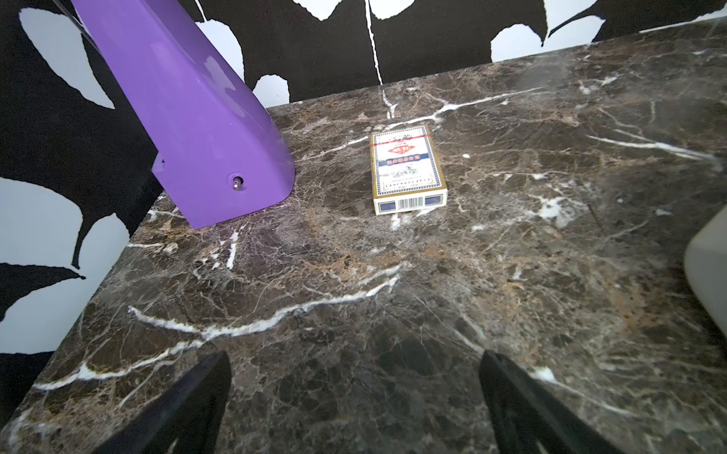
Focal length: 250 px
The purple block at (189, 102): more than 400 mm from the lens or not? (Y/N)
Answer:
N
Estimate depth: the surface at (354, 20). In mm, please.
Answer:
330 mm
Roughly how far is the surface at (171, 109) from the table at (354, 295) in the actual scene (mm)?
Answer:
177 mm
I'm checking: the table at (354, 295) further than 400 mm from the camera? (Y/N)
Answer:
N
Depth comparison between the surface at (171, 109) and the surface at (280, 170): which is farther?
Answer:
the surface at (280, 170)
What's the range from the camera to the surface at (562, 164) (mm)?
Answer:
218 mm
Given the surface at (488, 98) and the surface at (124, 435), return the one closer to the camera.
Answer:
the surface at (124, 435)
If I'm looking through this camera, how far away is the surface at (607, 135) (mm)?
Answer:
227 mm
